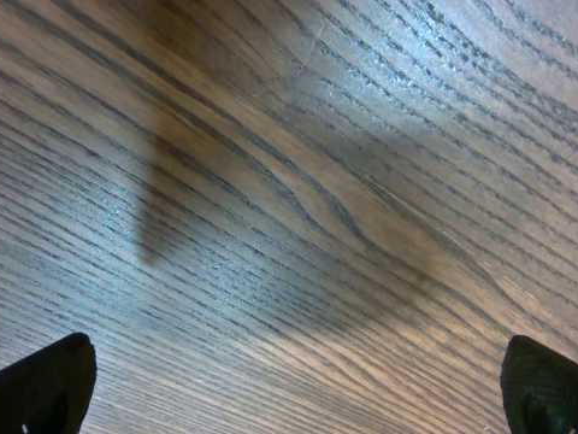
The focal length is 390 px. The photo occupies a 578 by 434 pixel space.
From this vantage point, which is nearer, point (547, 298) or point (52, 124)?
point (52, 124)

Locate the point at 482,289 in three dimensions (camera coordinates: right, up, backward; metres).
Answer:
(0.061, -0.023, -0.123)

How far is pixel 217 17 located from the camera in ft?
0.276

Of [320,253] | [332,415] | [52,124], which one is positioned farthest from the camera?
[332,415]

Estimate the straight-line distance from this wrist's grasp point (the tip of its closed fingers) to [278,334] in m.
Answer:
0.035

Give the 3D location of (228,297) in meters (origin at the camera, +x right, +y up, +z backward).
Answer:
(-0.019, -0.025, -0.121)

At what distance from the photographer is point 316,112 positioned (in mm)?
95

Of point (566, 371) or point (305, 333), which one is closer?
point (566, 371)

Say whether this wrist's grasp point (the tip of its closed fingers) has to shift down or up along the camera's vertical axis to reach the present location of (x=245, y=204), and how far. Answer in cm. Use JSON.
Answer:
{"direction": "up", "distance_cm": 3.7}

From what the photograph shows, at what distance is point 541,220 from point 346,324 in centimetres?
6.6

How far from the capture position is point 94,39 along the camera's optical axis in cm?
8.5

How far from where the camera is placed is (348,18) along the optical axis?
3.34 inches

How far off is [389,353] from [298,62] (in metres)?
0.100

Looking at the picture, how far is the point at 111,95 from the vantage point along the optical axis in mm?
91

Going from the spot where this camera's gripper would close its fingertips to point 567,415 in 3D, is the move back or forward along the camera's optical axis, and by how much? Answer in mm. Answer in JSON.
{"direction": "back", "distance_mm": 27}

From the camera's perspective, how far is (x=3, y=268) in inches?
4.47

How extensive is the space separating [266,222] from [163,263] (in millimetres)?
33

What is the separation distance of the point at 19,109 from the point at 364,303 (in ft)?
0.350

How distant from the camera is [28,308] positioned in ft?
0.396

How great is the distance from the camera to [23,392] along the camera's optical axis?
0.222 ft

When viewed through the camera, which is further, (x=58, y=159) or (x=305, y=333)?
(x=305, y=333)

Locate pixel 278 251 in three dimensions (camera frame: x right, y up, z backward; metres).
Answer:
(-0.003, -0.010, -0.113)

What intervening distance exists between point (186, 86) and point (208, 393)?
108mm

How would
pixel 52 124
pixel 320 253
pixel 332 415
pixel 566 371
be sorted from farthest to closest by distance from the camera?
pixel 332 415, pixel 320 253, pixel 52 124, pixel 566 371

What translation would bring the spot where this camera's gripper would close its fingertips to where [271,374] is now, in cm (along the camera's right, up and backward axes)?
(-0.6, -2.2, -4.3)

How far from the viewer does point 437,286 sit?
12.1 cm
